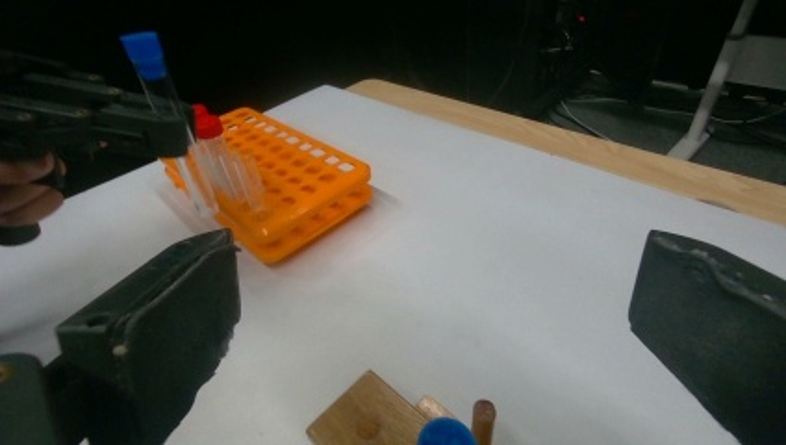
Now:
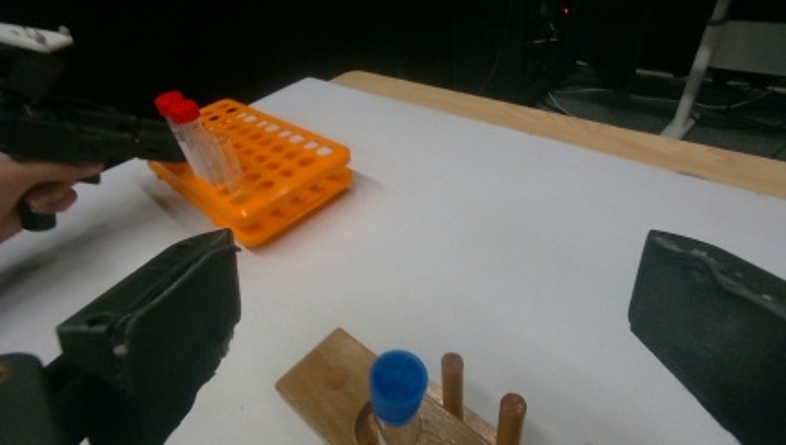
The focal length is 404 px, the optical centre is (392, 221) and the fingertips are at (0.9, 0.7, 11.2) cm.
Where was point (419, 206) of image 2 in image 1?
[440, 227]
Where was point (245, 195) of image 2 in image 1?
[266, 212]
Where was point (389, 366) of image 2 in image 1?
[436, 432]
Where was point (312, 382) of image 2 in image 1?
[344, 430]
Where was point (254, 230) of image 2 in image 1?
[274, 248]
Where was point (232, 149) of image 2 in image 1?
[253, 161]
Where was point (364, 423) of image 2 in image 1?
out of view
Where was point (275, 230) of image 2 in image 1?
[294, 248]
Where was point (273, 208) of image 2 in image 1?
[293, 226]
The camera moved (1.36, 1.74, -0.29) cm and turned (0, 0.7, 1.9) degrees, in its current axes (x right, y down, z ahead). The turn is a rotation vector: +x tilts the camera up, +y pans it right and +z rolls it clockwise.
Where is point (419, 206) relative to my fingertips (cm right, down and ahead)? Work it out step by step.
In image 1: (440, 227)
Lens distortion: small
Corrected for the turn = (440, 227) rotated by (0, -0.7, -1.9) degrees = (435, 225)
Parallax in y = 225 - 206 = 19 px
Pixels from centre = 225 - 221 = 4 px
Depth = (focal length · move down - pixels from centre · move ahead) / parallax = (404 · 1.74 - 4 · (-0.29)) / 19 = (702.96 - (-1.16)) / 19 = 704.12 / 19 = 37.1 cm
Right of the camera = (x - centre x) · depth / focal length = (419 - 392) · 37.1 / 404 = 2.5 cm
Down from the camera = (y - centre y) · depth / focal length = (206 - 221) · 37.1 / 404 = -1.4 cm
Offset = (right, down, depth) - fingertips = (2.5, -1.4, 37.1) - (0.9, 0.7, 11.2) = (1.6, -2.1, 25.9) cm
Between the fingers? no
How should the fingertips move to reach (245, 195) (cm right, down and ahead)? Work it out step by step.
In image 1: (266, 212)
Lens distortion: small
Corrected for the turn = (266, 212) rotated by (0, -0.7, -1.9) degrees = (260, 216)
Parallax in y = 216 - 195 = 21 px
Pixels from centre = 216 - 221 = -5 px
Depth = (focal length · move down - pixels from centre · move ahead) / parallax = (404 · 1.74 - (-5) · (-0.29)) / 21 = (702.96 - 1.45) / 21 = 701.51 / 21 = 33.4 cm
Right of the camera = (x - centre x) · depth / focal length = (245 - 392) · 33.4 / 404 = -12.2 cm
Down from the camera = (y - centre y) · depth / focal length = (195 - 221) · 33.4 / 404 = -2.1 cm
Offset = (right, down, depth) - fingertips = (-12.2, -2.1, 33.4) - (0.9, 0.7, 11.2) = (-13.1, -2.8, 22.2) cm
Between the fingers? no
